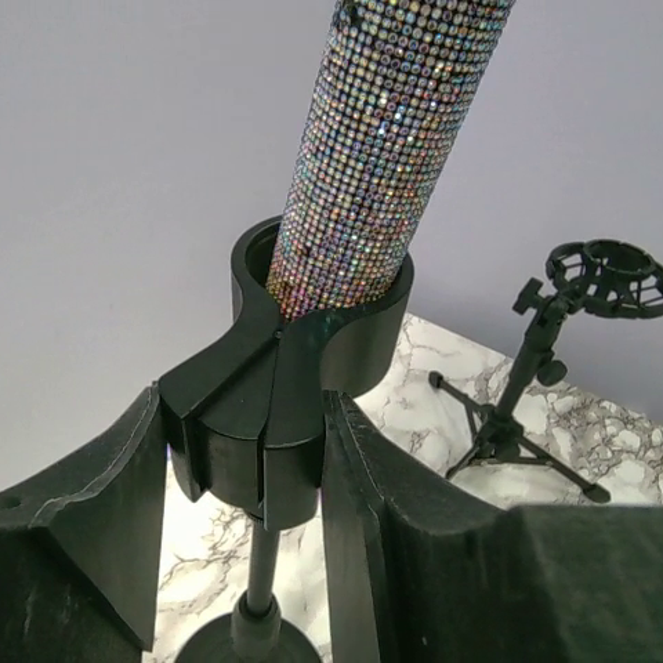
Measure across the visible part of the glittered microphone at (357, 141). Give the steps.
True size: about 3.6 cm
Opposite edges: (308, 120), (438, 176)
Apparent size = sqrt((438 - 308)^2 + (176 - 120)^2) = 142 px
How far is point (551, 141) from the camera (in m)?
0.523
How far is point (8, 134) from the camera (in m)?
0.277
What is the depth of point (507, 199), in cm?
57.7
